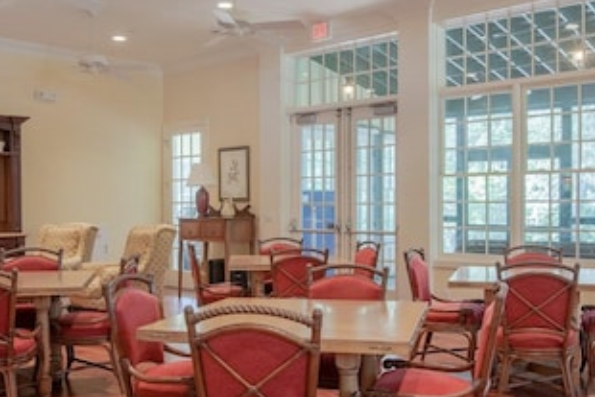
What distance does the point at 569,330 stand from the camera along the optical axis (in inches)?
156

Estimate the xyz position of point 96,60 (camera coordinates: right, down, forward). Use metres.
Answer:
(-2.01, -1.38, 6.82)

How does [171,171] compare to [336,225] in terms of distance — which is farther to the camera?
[171,171]

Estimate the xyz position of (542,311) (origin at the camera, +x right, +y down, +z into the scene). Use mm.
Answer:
(1485, 687, 3990)

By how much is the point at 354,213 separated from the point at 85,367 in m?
3.73

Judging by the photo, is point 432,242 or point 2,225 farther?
point 2,225

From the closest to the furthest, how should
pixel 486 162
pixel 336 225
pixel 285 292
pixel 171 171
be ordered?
pixel 285 292 → pixel 486 162 → pixel 336 225 → pixel 171 171

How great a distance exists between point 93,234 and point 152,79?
342 centimetres

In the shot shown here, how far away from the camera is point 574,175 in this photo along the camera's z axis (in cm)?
626

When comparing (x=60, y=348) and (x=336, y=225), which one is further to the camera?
(x=336, y=225)

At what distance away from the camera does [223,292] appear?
5.63 m

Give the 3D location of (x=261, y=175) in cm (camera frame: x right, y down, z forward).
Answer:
(-46, -30, 883)

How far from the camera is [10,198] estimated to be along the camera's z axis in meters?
8.59

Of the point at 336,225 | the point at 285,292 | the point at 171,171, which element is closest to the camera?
the point at 285,292

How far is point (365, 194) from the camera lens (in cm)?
792

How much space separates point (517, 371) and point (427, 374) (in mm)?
2192

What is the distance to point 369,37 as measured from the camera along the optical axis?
7.84m

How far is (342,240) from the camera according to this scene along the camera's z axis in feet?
26.5

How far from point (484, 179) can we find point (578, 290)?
298 cm

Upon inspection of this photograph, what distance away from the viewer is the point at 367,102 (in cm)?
781

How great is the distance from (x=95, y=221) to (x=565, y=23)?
6.73 meters

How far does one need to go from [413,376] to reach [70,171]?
7.63 meters

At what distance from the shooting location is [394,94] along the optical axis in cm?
766
